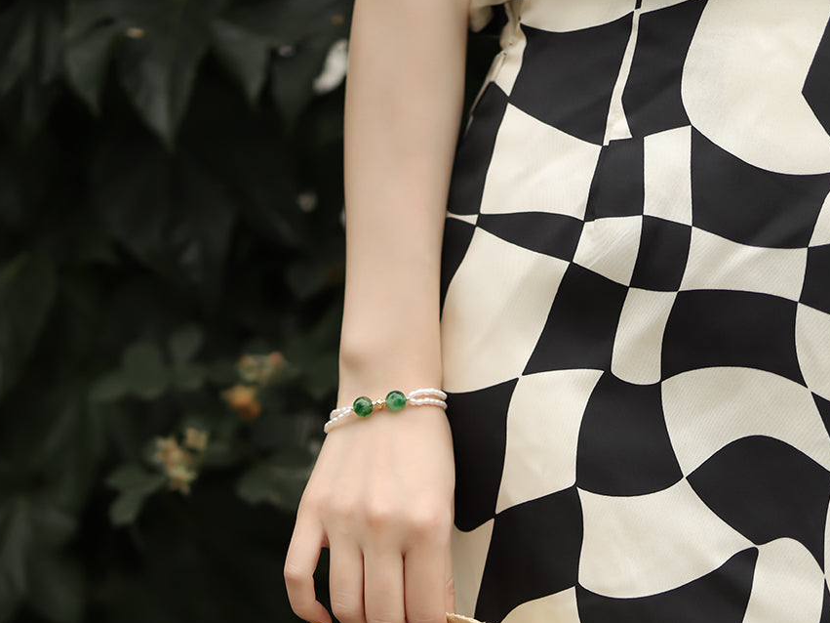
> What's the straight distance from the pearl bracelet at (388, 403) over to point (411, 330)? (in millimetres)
42 mm
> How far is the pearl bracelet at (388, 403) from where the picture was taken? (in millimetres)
710 mm
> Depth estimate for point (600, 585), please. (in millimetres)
678 mm
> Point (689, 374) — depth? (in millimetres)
688 mm
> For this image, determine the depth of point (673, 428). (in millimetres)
686 mm
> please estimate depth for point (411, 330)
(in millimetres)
723 mm
